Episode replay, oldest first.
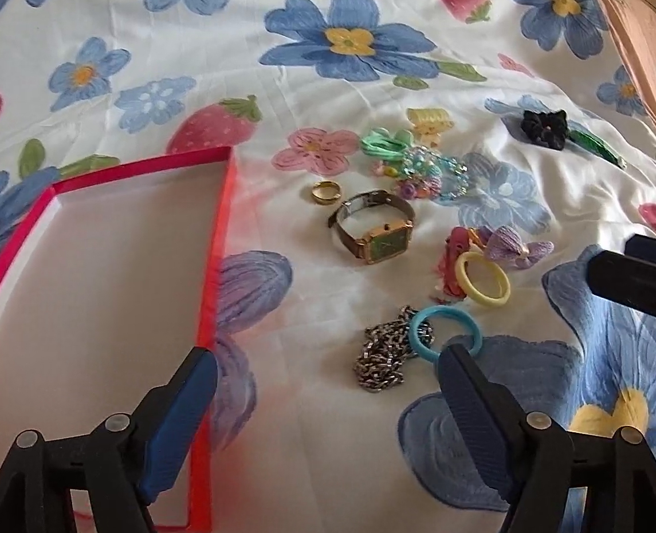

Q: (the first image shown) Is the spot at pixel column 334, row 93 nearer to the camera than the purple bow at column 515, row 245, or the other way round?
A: purple bow at column 515, row 245
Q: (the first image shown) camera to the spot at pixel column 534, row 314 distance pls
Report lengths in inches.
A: 7.0
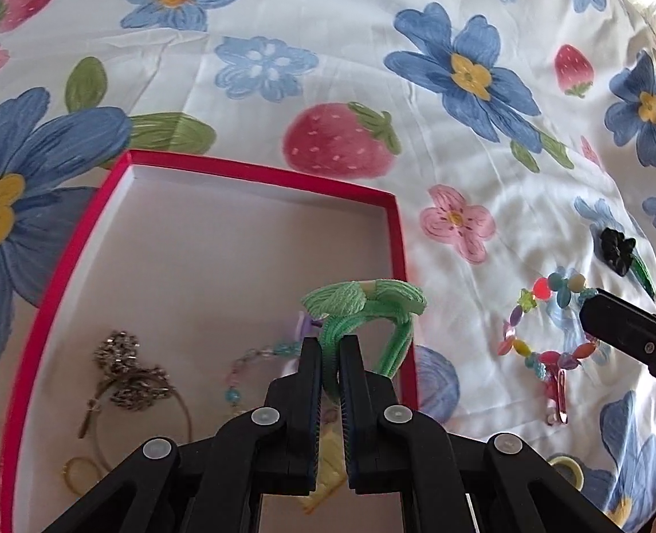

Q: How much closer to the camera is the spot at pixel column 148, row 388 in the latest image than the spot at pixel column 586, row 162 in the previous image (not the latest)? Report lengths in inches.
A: 5.3
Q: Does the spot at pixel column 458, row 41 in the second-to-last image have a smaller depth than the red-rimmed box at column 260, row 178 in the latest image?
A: no
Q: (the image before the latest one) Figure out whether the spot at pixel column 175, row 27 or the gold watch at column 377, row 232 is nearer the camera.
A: gold watch at column 377, row 232
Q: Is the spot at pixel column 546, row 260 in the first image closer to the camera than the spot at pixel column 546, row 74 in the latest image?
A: yes
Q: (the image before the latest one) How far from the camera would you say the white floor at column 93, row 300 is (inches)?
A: 8.4
